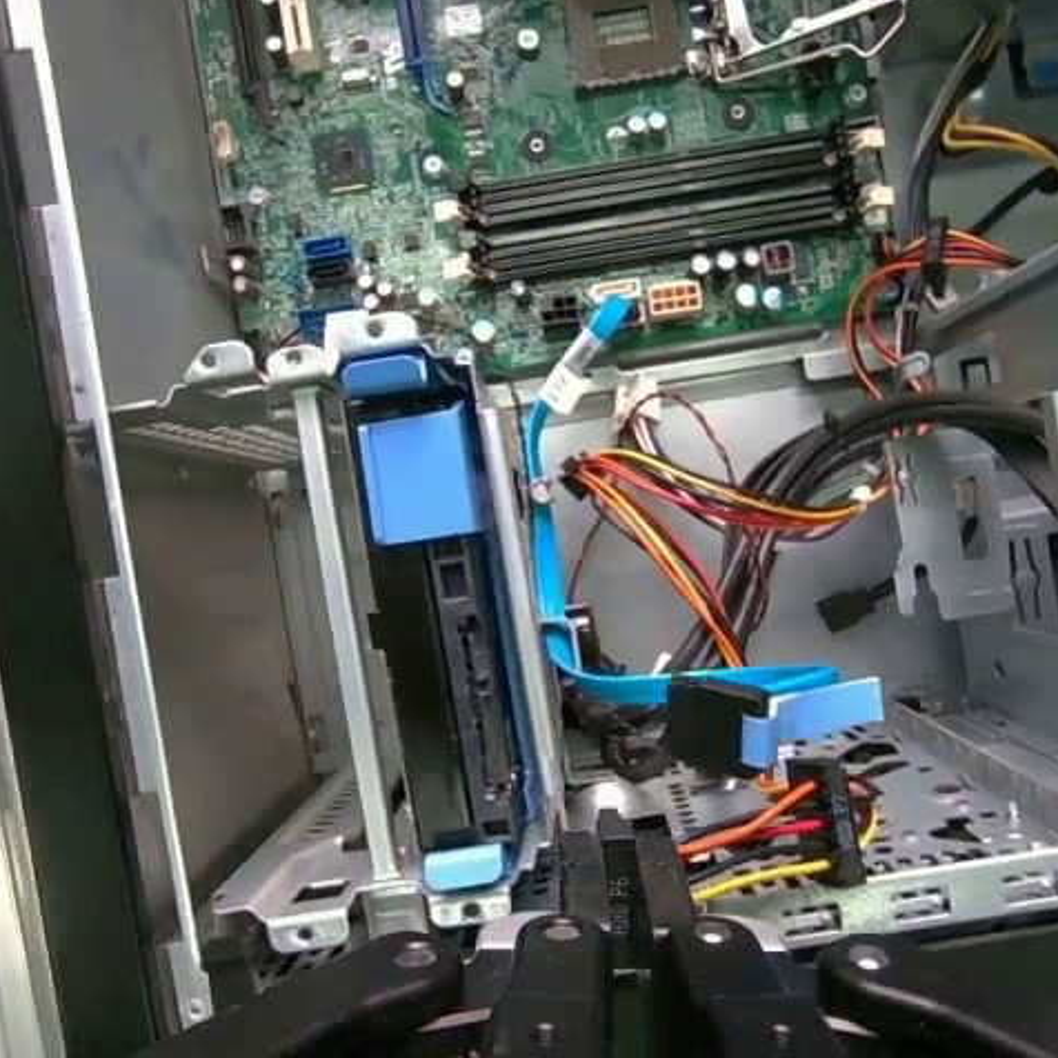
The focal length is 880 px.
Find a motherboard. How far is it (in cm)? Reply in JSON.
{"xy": [483, 163], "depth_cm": 32.6}
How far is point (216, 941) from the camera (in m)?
0.18
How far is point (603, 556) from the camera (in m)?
0.34
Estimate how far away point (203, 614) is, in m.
0.27
